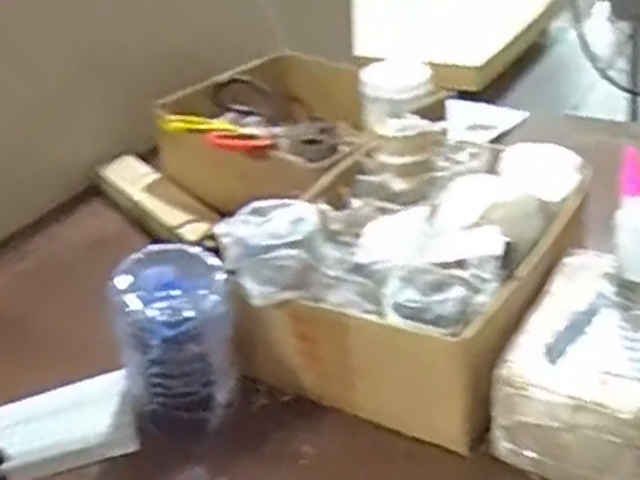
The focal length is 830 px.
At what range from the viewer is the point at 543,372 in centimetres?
61.2

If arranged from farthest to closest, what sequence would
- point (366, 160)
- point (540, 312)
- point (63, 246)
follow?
point (63, 246) → point (366, 160) → point (540, 312)

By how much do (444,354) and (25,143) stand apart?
0.799 metres

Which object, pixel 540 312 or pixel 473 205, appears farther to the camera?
pixel 473 205

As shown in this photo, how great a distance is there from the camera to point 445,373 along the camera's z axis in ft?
2.060

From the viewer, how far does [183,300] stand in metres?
0.691

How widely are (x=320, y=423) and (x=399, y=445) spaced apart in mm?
71

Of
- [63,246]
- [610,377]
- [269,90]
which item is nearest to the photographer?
[610,377]

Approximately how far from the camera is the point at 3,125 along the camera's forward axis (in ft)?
3.688

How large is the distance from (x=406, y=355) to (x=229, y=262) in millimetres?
186

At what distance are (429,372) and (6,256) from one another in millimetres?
580

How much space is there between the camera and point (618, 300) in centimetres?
65.8

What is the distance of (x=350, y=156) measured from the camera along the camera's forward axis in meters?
0.892

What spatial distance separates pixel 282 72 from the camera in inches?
46.09

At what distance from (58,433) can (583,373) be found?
1.453 feet

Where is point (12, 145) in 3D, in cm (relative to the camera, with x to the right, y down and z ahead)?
(-43.9, -13.5, 120.7)

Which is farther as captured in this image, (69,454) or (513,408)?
(69,454)

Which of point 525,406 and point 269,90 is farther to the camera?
point 269,90

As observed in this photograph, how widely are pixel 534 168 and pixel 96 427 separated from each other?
476 mm

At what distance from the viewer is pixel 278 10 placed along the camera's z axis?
1.492 metres

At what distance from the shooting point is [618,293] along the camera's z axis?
0.660 metres

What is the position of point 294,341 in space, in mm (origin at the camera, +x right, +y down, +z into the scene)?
(-21, 85, 693)

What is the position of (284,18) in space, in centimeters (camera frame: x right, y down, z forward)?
(-6.5, -40.4, 151.1)
